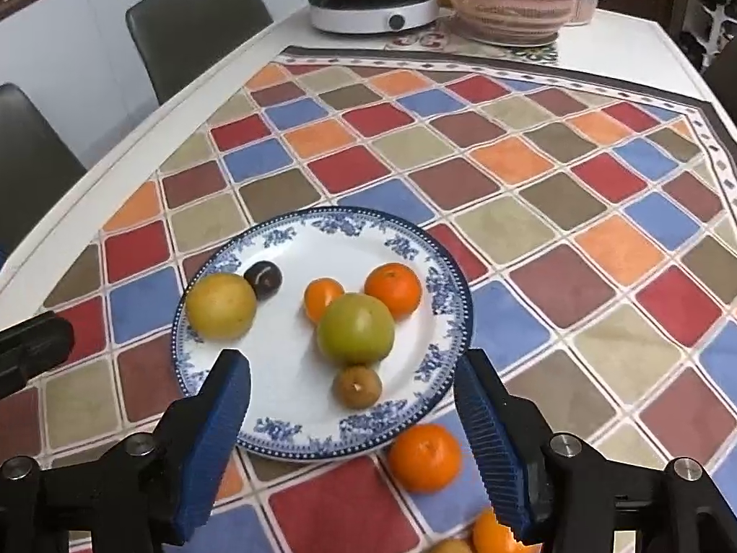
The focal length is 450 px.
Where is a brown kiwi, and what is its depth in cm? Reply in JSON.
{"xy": [358, 386], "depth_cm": 25.1}
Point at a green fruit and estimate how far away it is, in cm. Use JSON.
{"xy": [354, 327], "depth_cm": 26.0}
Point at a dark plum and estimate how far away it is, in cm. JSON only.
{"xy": [263, 279], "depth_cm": 32.4}
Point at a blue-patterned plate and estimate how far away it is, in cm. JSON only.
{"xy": [288, 435], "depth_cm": 24.6}
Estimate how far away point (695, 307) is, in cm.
28.1
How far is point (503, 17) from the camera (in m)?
0.60
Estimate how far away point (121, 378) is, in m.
0.29
